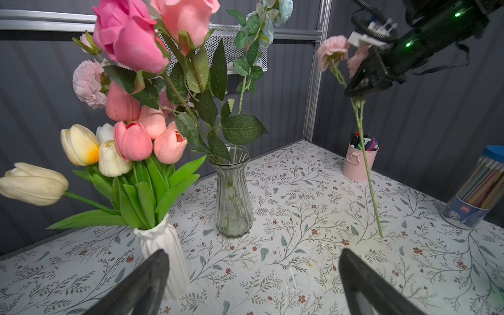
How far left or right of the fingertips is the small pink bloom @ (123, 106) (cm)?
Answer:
left by 15.1 cm
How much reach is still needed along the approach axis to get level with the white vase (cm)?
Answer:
approx. 13.4 cm
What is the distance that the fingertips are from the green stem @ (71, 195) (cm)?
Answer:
approx. 23.0 cm
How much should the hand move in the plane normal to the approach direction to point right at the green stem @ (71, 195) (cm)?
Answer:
left by 20.5 cm; down by 3.8 cm
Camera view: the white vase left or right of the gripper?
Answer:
left
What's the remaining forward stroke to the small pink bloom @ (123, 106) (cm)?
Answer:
approx. 14.8 cm
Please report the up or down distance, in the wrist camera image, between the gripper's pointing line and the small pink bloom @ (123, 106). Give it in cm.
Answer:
up by 4.4 cm
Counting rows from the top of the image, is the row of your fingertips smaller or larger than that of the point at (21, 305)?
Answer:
smaller
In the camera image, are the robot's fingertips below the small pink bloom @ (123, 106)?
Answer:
yes
